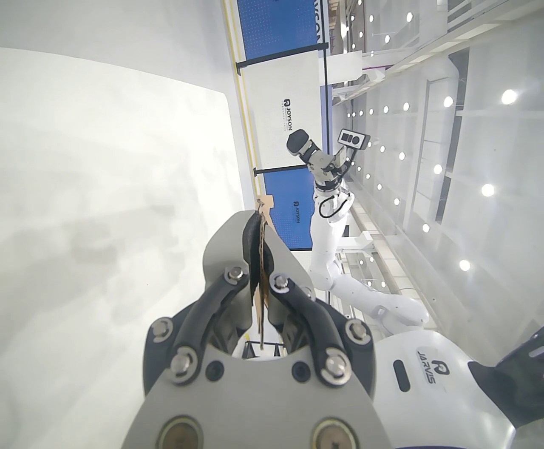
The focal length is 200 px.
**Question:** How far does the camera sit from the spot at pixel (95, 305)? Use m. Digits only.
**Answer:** 0.23

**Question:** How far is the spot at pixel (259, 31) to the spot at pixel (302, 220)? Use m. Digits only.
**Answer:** 2.68

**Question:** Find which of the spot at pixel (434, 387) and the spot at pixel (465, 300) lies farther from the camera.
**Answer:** spot at pixel (465, 300)

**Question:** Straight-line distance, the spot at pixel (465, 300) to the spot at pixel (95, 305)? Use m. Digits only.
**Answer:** 5.51

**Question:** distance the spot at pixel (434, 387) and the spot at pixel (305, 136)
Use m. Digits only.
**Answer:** 0.58

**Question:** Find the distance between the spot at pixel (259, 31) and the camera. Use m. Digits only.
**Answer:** 2.44

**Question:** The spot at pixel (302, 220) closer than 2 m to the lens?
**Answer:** Nope.

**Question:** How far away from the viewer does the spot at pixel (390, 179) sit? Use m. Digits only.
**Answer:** 5.79

